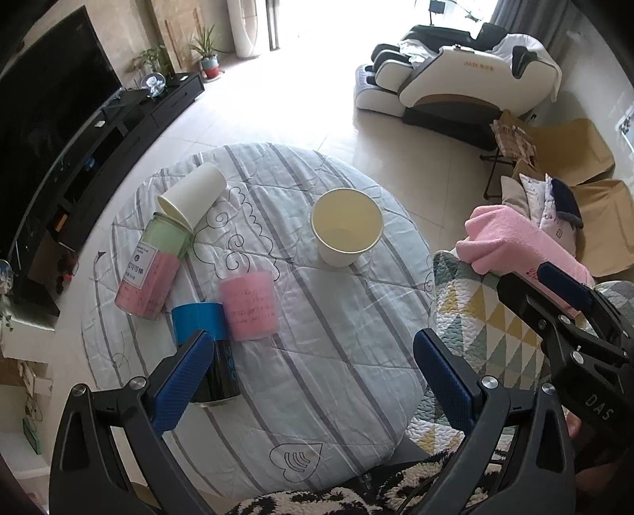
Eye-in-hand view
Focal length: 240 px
[request] what's the real distance the pink cloth at (503,242) to the white paper cup at (346,220)
In mm, please. Digits only.
[reply] 577
[request] How wide do my fingers need to spread to hold the pink cup at (247,296), in mm? Digits only.
[reply] 58
[request] Of the white paper cup at (346,220) and the pink cloth at (503,242), which lies nearer to the camera?
[reply] white paper cup
[request] How far away from the viewer does the pink cup at (247,296) sit, in mm? Digits only.
[reply] 250
